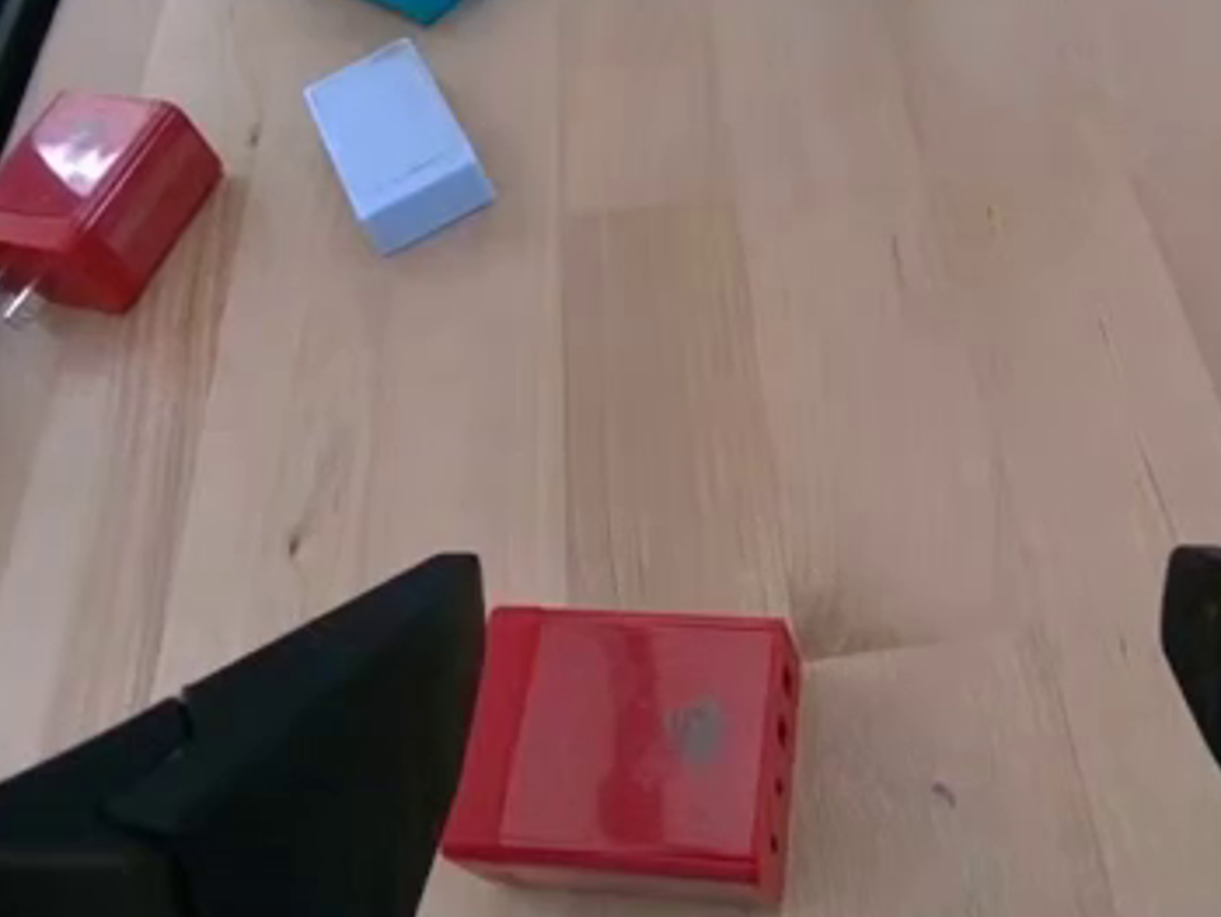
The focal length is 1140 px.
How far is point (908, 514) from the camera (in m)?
0.235
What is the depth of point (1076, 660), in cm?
21.3
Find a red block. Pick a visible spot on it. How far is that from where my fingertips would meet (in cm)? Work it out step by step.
Where the fingertips would meet: at (844, 605), depth ≈ 10.9 cm
Red block: at (633, 754), depth ≈ 19.0 cm
Forward = object depth - fingertip depth = 19.0 - 10.9 = 8.1 cm
Right of the fingertips ≈ -2.8 cm
Down from the fingertips ≈ 3.9 cm
Straight-line distance = sqrt(forward^2 + right^2 + down^2) = sqrt(8.1^2 + (-2.8)^2 + 3.9^2) = 9.4 cm
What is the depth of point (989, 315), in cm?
25.8
